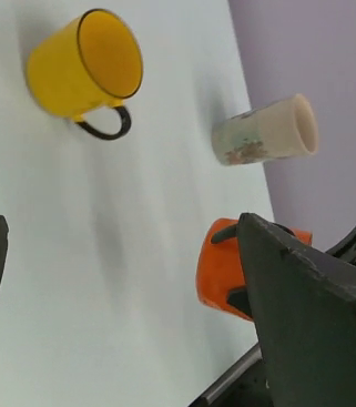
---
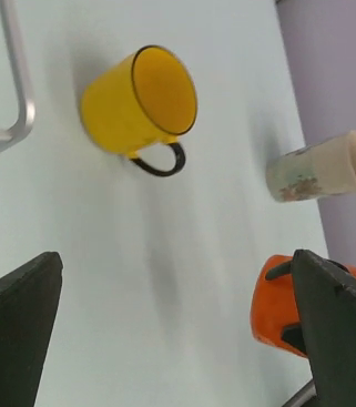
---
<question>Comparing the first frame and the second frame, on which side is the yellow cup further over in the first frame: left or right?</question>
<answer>left</answer>
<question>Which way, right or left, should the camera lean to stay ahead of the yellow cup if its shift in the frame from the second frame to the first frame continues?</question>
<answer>left</answer>
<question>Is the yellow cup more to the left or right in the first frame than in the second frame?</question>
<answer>left</answer>
